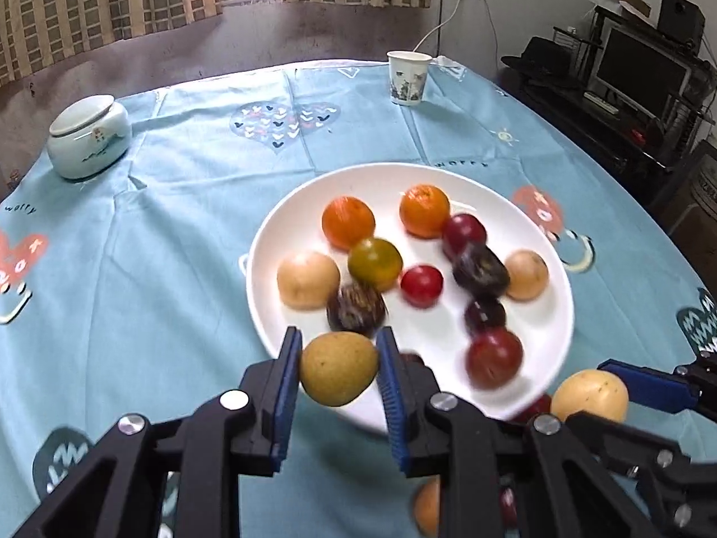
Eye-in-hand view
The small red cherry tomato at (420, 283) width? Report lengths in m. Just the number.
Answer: 0.031
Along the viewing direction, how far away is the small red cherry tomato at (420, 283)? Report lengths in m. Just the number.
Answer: 0.241
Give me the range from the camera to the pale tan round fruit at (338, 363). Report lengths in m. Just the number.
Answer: 0.102
